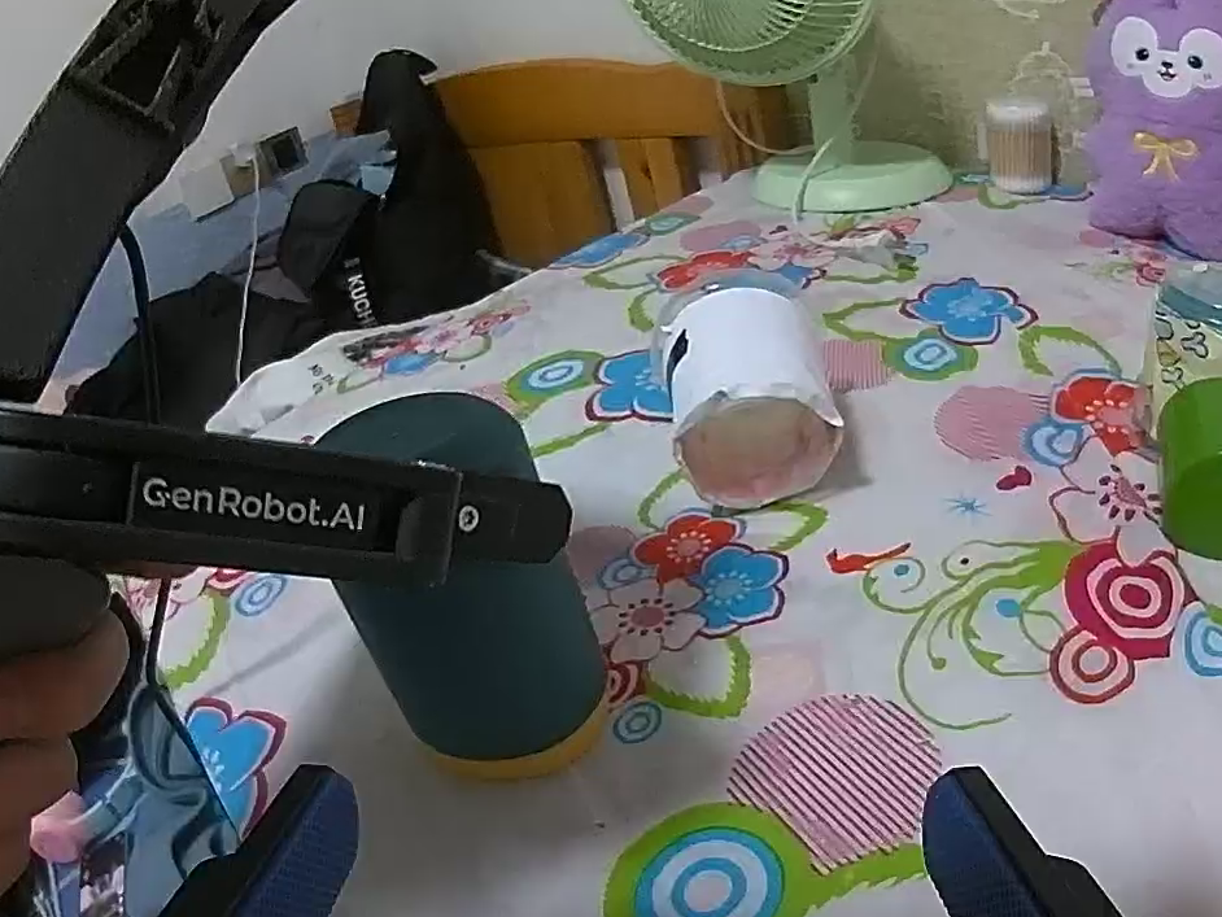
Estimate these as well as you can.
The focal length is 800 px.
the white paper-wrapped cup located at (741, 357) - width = 6 centimeters.
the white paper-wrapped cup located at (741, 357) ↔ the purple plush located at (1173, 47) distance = 44 centimeters.
